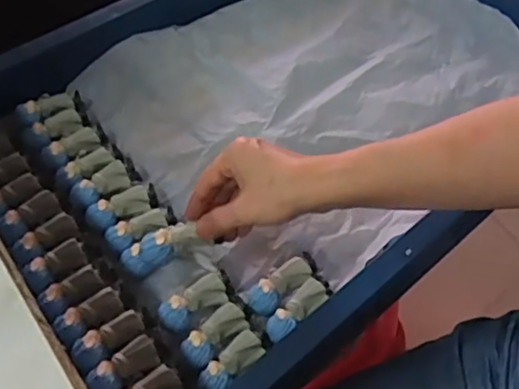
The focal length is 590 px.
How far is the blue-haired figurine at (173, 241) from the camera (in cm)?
46.4
